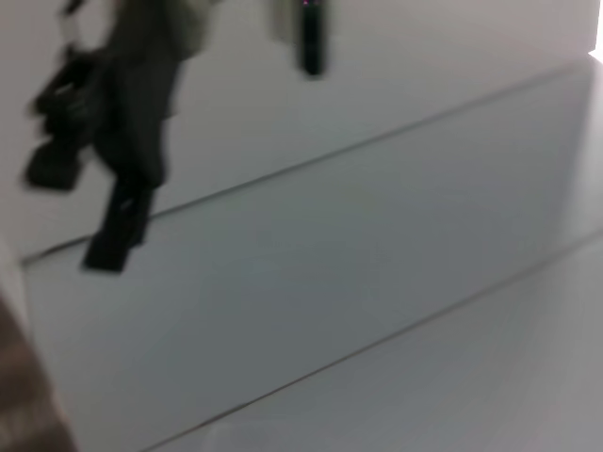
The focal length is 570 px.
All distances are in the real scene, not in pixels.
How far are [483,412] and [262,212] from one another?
1.422ft

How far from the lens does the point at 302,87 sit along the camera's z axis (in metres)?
0.874

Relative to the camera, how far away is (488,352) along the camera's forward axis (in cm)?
62.8

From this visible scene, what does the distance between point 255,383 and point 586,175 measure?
575mm

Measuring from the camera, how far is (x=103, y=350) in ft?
2.205

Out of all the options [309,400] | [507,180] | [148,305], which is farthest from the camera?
[507,180]

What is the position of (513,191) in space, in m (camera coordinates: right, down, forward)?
(0.298, -0.052, 0.831)

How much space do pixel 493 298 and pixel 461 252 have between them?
0.079m

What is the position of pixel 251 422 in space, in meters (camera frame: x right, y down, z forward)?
(-0.057, 0.196, 0.575)

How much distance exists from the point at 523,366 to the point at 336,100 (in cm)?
49.2

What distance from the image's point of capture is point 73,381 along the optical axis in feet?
2.098

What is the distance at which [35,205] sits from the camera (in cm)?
77.6

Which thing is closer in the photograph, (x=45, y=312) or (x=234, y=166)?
(x=45, y=312)

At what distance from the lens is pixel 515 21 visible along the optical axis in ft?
3.091

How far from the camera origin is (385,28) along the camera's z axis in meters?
0.857

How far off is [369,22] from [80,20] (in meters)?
0.401

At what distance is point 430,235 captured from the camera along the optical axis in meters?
0.775

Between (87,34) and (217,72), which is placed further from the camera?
(217,72)

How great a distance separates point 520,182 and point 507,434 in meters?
0.416

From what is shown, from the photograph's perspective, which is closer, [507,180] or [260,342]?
[260,342]

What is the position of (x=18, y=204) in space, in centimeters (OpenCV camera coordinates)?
(-38.6, -3.0, 76.9)

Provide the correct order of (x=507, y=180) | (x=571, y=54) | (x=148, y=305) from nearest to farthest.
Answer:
1. (x=148, y=305)
2. (x=507, y=180)
3. (x=571, y=54)

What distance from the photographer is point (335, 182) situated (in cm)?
90.1
